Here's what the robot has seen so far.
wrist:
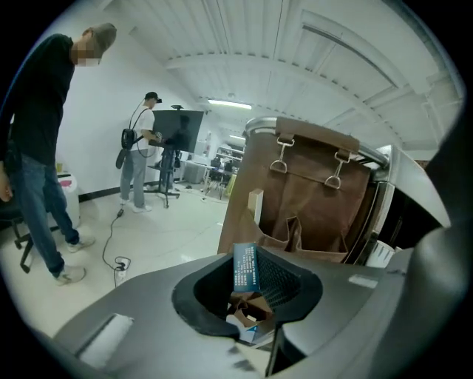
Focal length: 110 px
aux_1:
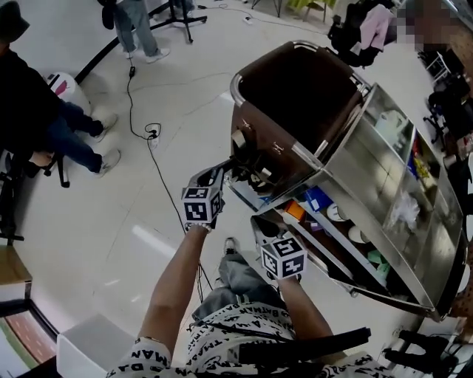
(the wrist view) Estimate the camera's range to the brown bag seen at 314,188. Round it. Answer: Somewhere near 0.2 meters.
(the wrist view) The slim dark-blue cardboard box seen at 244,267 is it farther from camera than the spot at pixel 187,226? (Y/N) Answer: N
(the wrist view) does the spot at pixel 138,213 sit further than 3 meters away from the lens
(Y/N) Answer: N
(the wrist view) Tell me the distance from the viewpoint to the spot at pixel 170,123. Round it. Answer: I'd estimate 1.5 meters.
